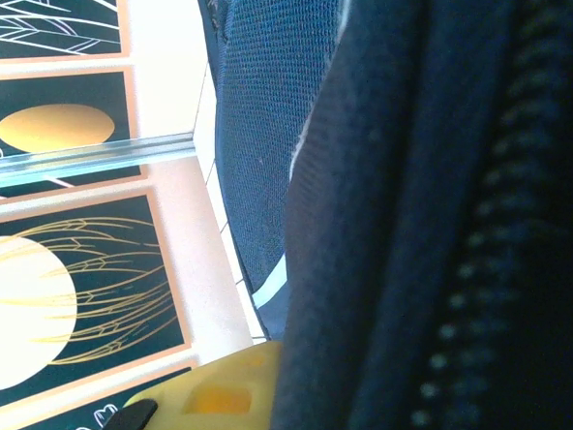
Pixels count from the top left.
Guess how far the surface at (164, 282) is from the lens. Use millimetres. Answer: 733
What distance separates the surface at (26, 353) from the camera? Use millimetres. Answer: 635
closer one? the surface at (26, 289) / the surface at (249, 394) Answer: surface at (249, 394)
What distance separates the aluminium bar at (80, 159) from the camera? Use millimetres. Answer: 732
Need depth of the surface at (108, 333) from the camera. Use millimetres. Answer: 680
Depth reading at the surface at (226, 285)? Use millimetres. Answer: 756
